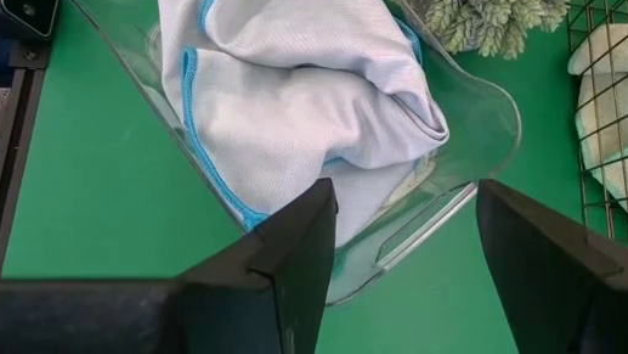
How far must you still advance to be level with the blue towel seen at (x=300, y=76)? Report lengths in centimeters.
around 16.8 centimeters

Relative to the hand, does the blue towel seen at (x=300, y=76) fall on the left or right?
left

